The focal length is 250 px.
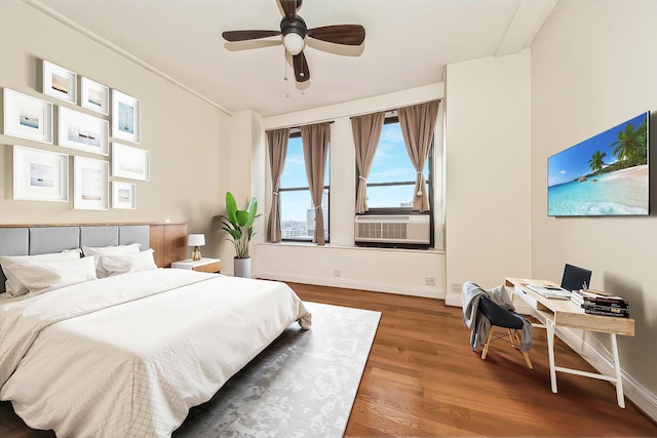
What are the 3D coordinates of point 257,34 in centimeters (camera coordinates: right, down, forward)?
(-62, -160, 216)

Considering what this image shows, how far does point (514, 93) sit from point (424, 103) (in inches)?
44.1

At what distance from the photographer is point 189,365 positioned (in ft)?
4.37

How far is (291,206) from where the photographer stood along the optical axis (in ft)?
16.0

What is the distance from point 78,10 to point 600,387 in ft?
17.5

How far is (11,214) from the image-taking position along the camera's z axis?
217 cm

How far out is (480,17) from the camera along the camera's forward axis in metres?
2.47

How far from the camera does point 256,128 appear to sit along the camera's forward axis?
466 cm

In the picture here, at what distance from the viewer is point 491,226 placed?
307 centimetres

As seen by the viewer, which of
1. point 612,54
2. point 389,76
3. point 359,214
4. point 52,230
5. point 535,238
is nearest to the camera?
point 612,54

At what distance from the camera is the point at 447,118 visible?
325cm

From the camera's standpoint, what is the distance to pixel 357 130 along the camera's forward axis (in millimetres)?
4156

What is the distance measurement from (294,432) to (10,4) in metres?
4.02

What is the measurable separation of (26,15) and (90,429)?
3.41m

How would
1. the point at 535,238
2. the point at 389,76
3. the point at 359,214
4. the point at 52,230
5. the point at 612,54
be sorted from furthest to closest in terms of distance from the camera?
the point at 359,214, the point at 389,76, the point at 535,238, the point at 52,230, the point at 612,54

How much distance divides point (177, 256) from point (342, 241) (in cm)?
255

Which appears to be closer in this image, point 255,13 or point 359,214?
point 255,13

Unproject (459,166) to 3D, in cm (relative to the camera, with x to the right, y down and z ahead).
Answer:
(169, -68, 321)

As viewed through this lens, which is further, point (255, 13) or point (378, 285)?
point (378, 285)

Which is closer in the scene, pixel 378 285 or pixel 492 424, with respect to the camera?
pixel 492 424

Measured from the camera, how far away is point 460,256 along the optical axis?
10.5 ft

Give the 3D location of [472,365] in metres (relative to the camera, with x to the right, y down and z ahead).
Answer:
(1.14, 1.16, 1.97)

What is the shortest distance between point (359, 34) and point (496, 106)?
2.04 meters
